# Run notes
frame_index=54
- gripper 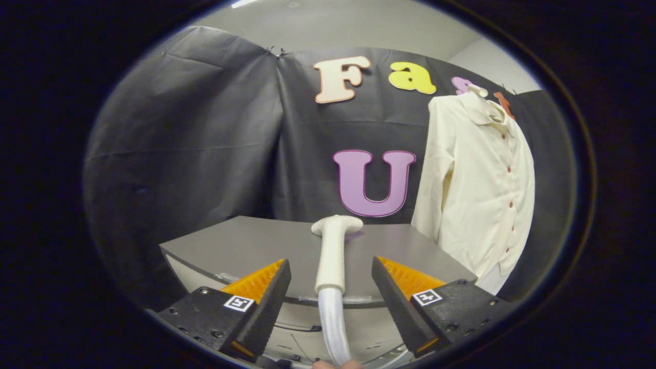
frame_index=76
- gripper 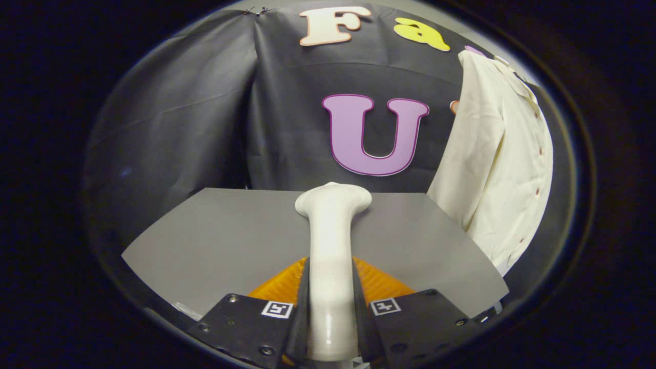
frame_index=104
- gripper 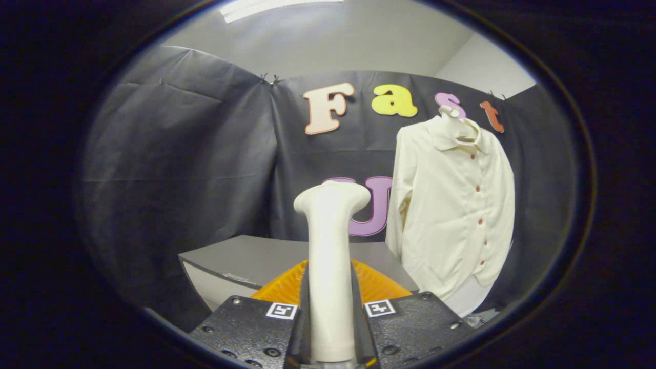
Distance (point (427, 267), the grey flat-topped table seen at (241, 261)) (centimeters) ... 44
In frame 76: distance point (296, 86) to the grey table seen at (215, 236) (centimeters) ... 50
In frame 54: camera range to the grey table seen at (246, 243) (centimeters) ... 30
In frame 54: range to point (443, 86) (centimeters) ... 52
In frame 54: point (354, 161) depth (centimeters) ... 63
